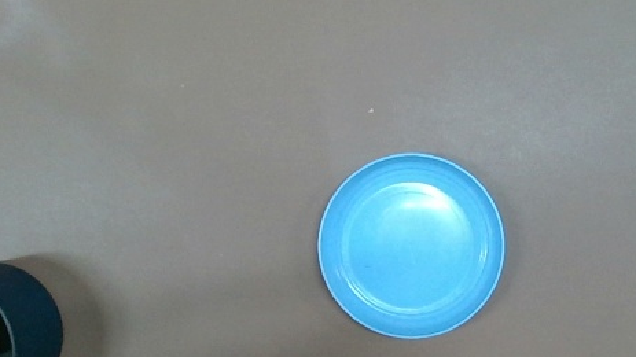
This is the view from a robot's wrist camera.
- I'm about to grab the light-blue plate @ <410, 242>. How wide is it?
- 19.4 cm
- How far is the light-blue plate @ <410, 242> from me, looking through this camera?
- 57.4 cm
